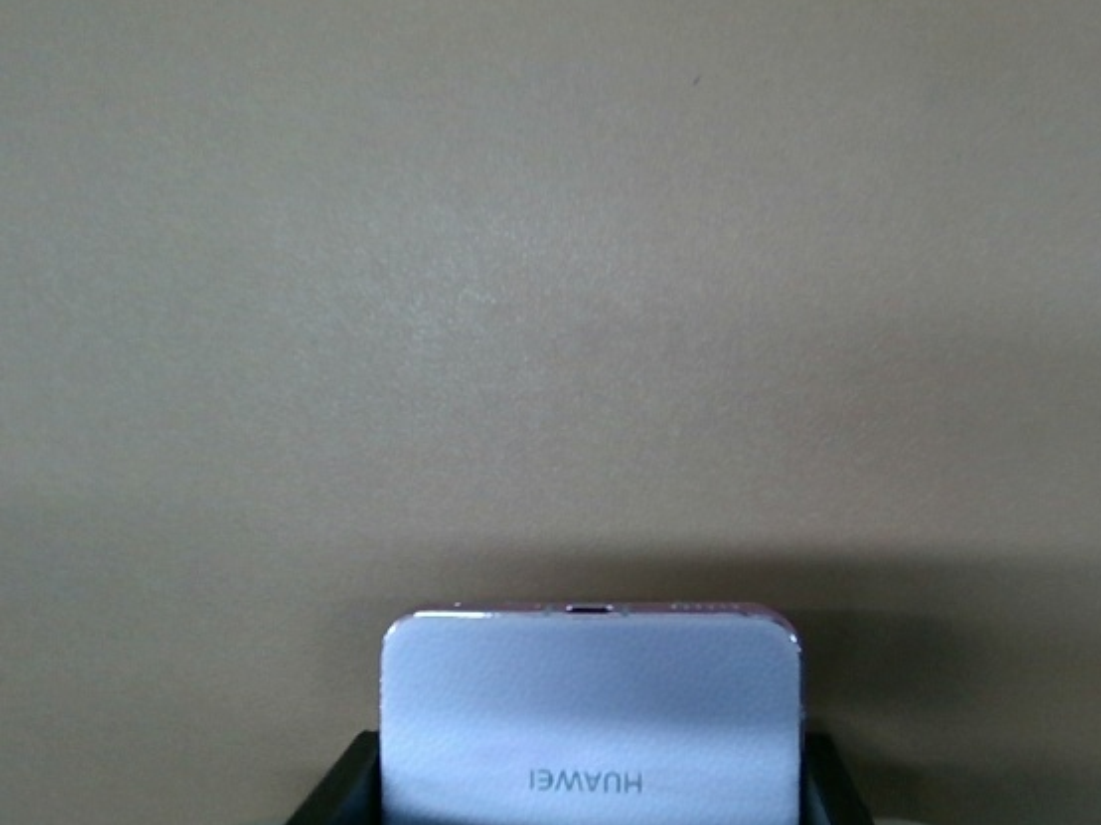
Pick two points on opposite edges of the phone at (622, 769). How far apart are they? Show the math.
Real size ~ 7.1 cm
Edges: (382, 769), (799, 769)
Apparent size = 799 - 382 = 417 px
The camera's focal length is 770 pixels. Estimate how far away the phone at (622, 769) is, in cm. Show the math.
Distance from the camera = focal length * real size / apparent size = 770 * 7.1 / 417 = 13.1 cm
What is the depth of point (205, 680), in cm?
16.7
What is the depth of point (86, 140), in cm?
16.5
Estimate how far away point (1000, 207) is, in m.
0.165
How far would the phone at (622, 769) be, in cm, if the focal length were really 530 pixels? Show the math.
Distance from the camera = focal length * real size / apparent size = 530 * 7.1 / 417 = 9.0 cm
